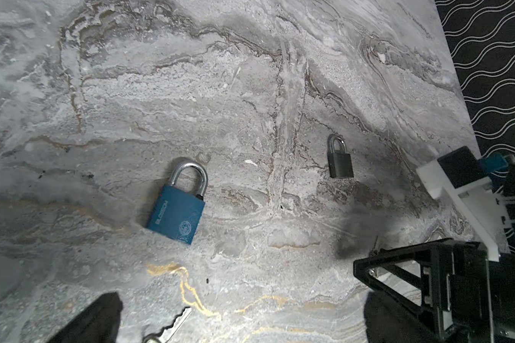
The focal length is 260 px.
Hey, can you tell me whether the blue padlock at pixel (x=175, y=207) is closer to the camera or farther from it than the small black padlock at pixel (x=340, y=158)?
closer
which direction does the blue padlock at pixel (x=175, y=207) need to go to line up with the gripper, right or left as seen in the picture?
right
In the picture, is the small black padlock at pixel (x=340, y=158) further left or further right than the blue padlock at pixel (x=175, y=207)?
right
